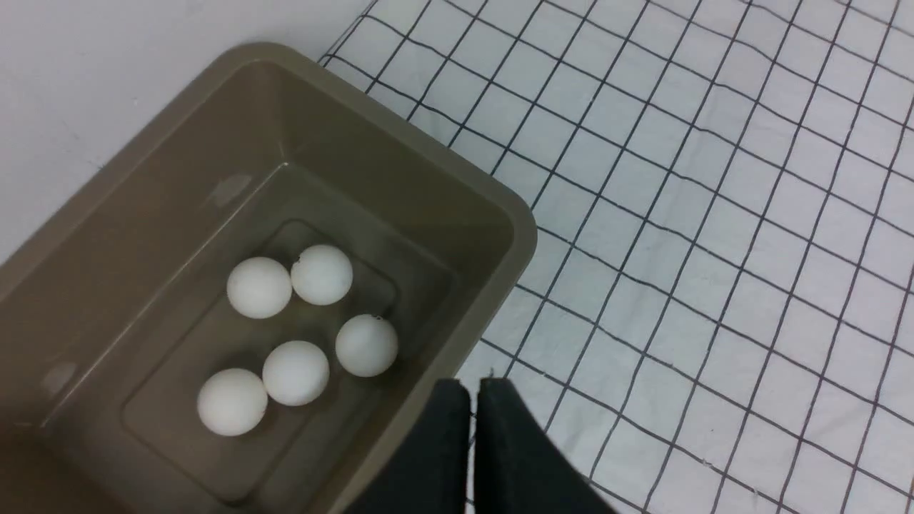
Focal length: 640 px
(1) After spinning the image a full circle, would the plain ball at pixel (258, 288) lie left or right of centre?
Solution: Left
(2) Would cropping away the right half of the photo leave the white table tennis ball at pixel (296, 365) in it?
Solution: Yes
